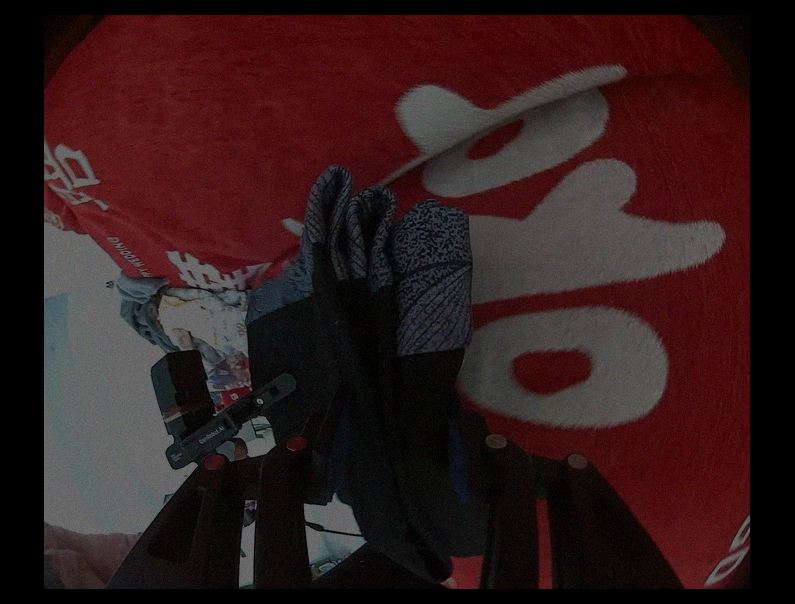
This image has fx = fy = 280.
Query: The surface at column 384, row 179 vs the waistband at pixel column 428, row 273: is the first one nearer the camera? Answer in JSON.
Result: {"estimate": false}
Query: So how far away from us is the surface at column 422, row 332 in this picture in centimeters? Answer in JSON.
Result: {"estimate_cm": 10.8}
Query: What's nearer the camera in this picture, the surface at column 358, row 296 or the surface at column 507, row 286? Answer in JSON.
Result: {"estimate": "surface at column 358, row 296"}
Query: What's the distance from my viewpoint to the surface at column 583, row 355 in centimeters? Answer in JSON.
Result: {"estimate_cm": 11.2}
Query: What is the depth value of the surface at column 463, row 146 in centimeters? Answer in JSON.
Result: {"estimate_cm": 16.8}
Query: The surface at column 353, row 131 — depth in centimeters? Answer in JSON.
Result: {"estimate_cm": 13.9}
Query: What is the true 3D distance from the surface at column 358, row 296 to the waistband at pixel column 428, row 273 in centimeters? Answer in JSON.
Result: {"estimate_cm": 3.2}
